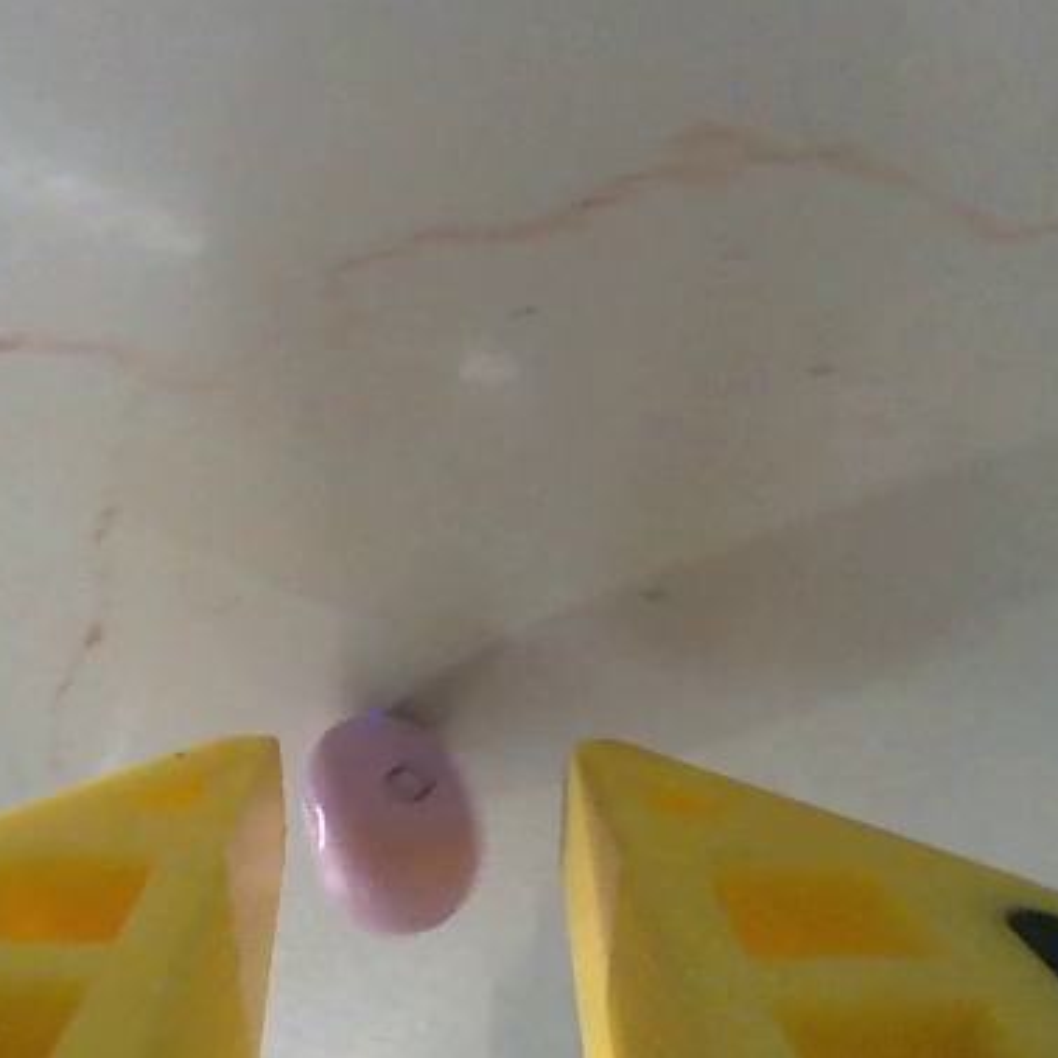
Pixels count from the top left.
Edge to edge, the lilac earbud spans 0.6 inches.
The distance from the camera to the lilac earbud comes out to 4.2 inches.
